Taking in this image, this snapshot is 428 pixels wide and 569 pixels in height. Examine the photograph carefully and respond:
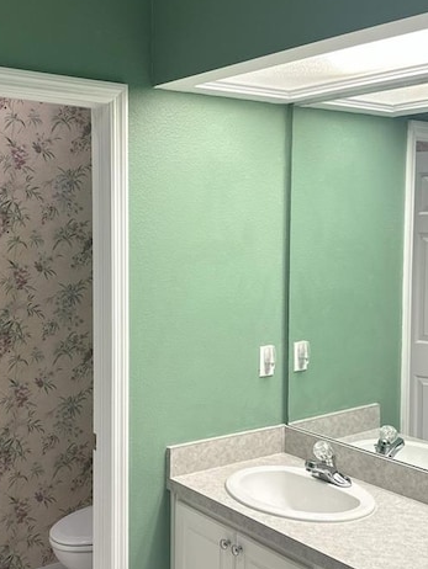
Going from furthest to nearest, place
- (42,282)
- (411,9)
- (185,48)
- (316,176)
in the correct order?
(42,282)
(316,176)
(185,48)
(411,9)

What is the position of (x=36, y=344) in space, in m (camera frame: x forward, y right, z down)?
(3.46, -0.84, 0.28)

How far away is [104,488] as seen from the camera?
8.13 feet

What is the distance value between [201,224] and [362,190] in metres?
0.58

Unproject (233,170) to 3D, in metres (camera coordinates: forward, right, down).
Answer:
(2.66, 0.07, -0.41)

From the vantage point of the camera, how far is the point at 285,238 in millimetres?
2833

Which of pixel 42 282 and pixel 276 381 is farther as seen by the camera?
pixel 42 282

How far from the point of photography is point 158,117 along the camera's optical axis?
8.11ft

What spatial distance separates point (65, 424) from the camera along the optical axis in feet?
11.8

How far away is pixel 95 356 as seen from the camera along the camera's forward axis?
2.48 meters

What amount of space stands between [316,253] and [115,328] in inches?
32.9

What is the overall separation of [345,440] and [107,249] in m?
1.08

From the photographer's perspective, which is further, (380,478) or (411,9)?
(380,478)

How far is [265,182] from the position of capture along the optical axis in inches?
108

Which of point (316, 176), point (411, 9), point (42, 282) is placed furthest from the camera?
point (42, 282)

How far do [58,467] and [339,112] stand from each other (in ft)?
6.99

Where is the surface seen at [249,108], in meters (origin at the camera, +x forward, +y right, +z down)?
(2.69, 0.13, -0.63)

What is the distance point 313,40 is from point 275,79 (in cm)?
59

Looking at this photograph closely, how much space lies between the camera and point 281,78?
244cm

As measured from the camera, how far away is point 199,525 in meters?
2.48

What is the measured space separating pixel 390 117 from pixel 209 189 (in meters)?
0.65

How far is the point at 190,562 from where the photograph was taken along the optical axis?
2541 millimetres

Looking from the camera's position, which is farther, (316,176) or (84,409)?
(84,409)
